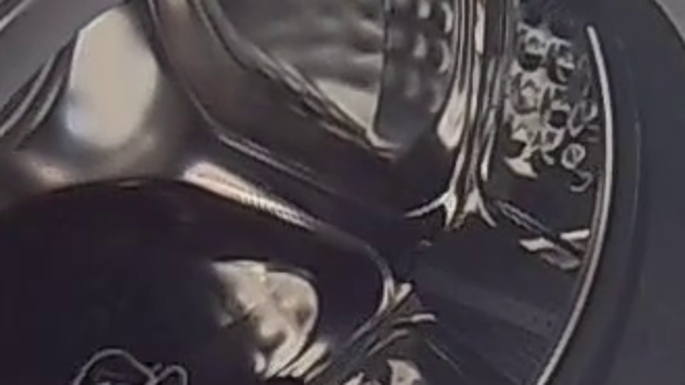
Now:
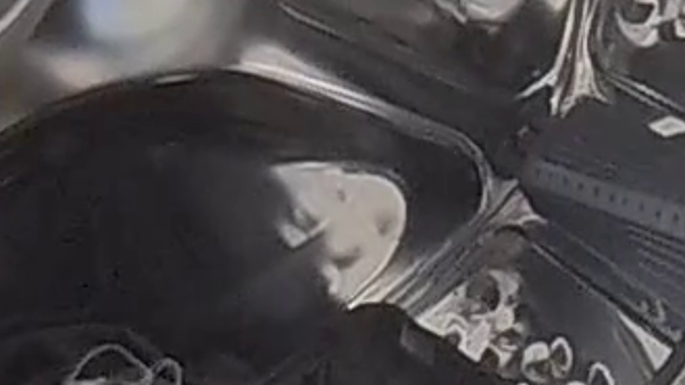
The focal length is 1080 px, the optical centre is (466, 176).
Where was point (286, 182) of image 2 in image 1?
[220, 275]
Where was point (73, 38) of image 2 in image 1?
[53, 146]
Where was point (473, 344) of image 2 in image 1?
out of view
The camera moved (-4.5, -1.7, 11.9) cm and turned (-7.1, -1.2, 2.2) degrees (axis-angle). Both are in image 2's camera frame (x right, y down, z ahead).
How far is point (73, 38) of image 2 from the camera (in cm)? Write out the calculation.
Match in image 1: (53, 146)
Lens distortion: too large to triangulate
Estimated depth: about 39.2 cm
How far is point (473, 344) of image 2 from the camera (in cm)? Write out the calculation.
Match in image 1: out of view, so can't triangulate
Estimated depth: about 51.7 cm
